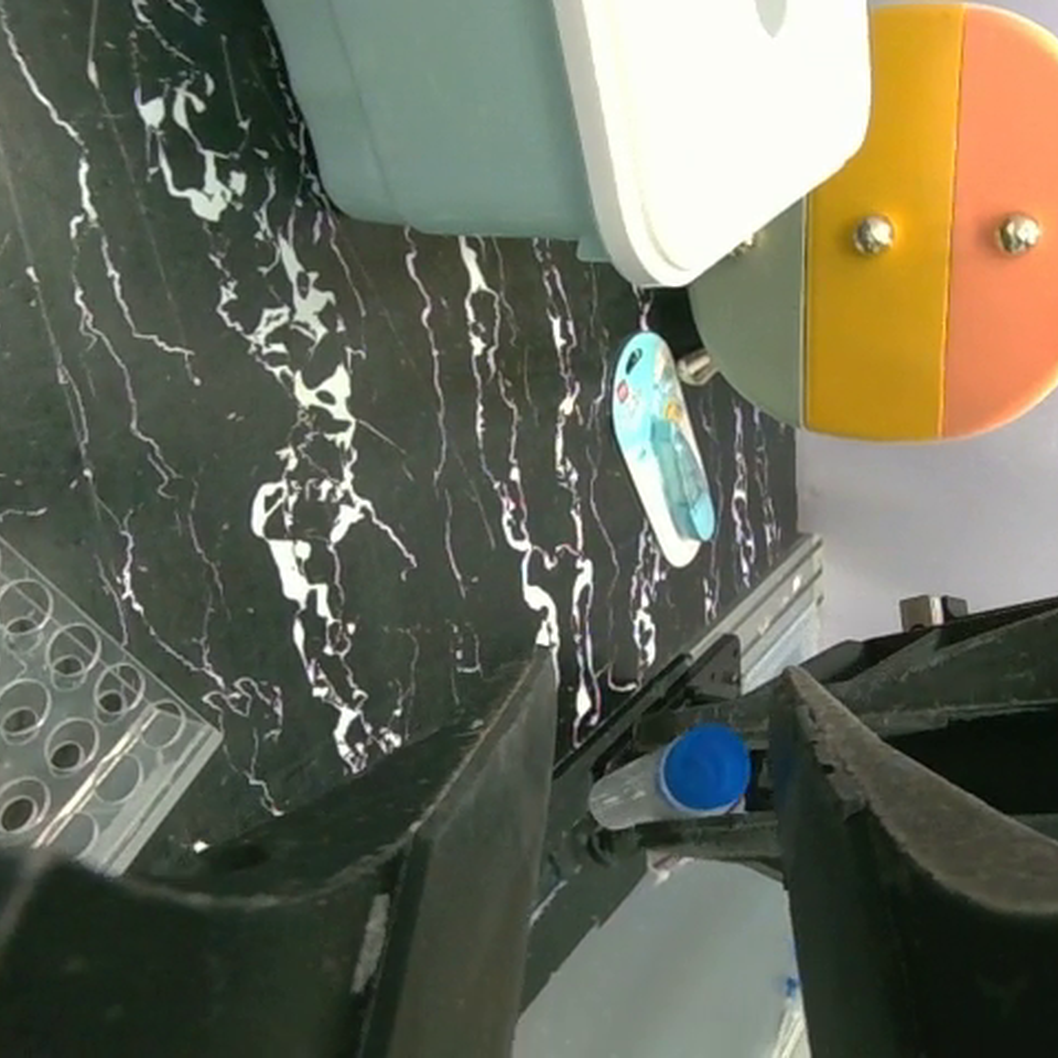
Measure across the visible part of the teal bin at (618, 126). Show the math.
True size ≈ 21.9 cm
Edge pixels: (314, 143), (860, 143)
Size in pixels = 860 − 314 = 546 px
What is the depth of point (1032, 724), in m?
0.196
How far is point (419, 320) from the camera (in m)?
0.408
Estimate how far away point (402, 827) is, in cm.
7.4
